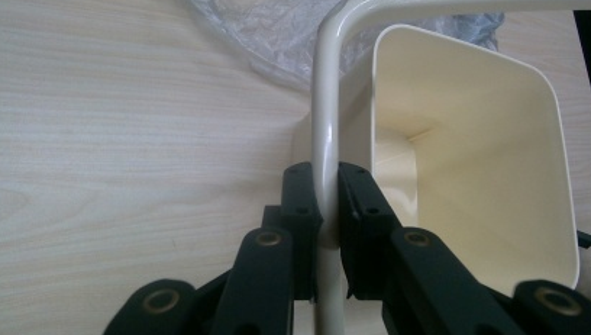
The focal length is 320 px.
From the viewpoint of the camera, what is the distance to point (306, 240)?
0.080 meters

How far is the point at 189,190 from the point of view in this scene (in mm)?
260

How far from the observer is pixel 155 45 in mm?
271

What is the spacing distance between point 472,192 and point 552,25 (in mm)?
418

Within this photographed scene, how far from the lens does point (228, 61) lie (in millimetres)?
292

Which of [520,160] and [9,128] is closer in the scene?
[9,128]

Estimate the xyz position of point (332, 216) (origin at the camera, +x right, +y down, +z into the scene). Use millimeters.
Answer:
(11, 15, 94)

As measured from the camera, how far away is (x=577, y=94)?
1.629 ft

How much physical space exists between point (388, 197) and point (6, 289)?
1.045 feet

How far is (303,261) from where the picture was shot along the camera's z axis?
0.081 meters

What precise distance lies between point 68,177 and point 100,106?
0.060m

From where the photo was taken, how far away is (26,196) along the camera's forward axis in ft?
0.723

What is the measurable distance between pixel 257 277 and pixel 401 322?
3.5 cm

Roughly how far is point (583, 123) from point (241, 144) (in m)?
0.541

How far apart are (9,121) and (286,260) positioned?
264 millimetres

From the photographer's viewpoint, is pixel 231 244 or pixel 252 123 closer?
pixel 231 244

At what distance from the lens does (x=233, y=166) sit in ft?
0.911

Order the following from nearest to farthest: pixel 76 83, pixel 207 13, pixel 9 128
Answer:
1. pixel 9 128
2. pixel 76 83
3. pixel 207 13

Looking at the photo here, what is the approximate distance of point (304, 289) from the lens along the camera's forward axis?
82mm

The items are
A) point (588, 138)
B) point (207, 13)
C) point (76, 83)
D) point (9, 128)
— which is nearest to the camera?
point (9, 128)

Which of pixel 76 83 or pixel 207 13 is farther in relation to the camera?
pixel 207 13

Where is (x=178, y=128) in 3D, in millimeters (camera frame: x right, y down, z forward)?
(-99, -33, 266)

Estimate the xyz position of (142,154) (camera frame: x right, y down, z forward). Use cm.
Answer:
(-12.3, -1.1, 25.2)
